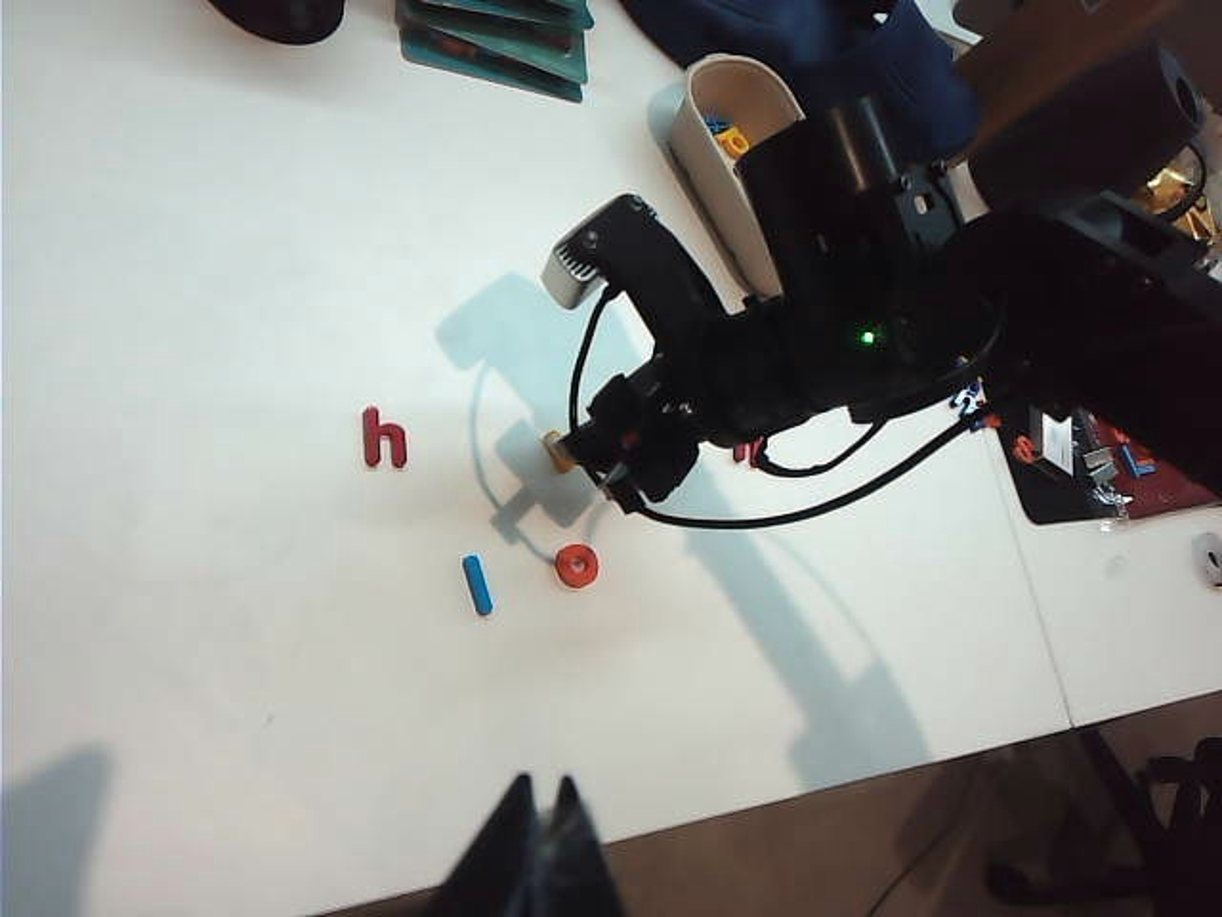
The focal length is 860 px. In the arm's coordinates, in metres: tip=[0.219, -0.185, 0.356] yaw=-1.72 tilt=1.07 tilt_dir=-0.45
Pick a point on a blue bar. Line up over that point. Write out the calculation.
Blue bar: at (472, 568)
Where the gripper would land: (202, 885)
Gap right in the image ≈ 0.094 m
Gap up in the image ≈ 0.152 m
Image right, in the arm's axes = (cos(yaw), sin(yaw)) = (cos(-1.72), sin(-1.72)) = (-0.149, -0.989)
Image up, in the arm's axes = (-sin(yaw), cos(yaw)) = (0.989, -0.149)
Move = gap right × image right + gap up × image up = 0.094 × (-0.149, -0.989) + 0.152 × (0.989, -0.149) = (0.136, -0.116) m
Goal = tip + move = (0.219, -0.185) + (0.136, -0.116) = (0.355, -0.301) m
Length of the move = √(0.136² + (-0.116)²) = 0.179 m
Lined up to begin with (within 0.02 m)? 0.179 ≥ 0.02, so no
